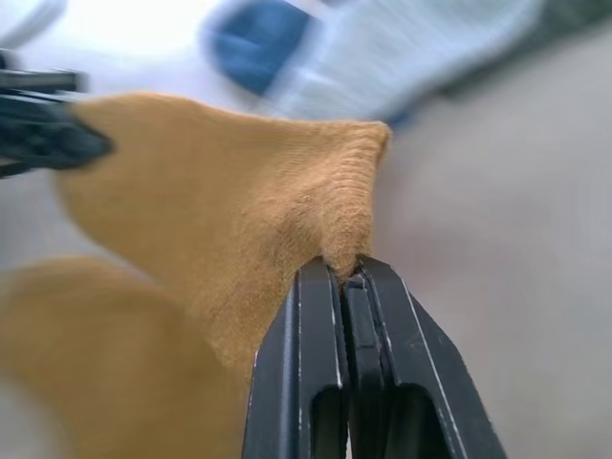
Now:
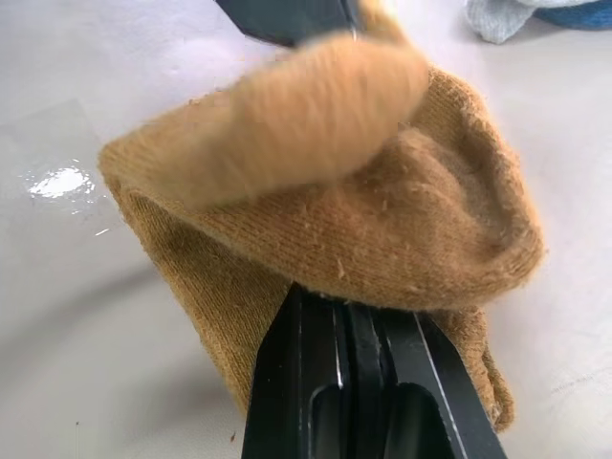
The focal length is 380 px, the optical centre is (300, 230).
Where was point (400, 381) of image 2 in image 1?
on the gripper
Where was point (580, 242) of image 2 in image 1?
hidden
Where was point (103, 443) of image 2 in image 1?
out of view
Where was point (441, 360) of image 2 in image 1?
on the gripper
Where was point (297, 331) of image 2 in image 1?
on the gripper
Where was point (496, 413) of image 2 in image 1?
out of view
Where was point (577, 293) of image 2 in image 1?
hidden
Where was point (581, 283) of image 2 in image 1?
hidden
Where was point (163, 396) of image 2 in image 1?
out of view
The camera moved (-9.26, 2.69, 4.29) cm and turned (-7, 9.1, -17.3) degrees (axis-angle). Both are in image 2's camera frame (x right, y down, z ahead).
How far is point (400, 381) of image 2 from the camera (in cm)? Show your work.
Match in image 1: it moves with the camera, so can't triangulate
Depth by eye: about 5.8 cm
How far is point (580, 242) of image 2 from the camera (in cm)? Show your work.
Match in image 1: hidden, so can't triangulate
Depth by eye: about 11.9 cm
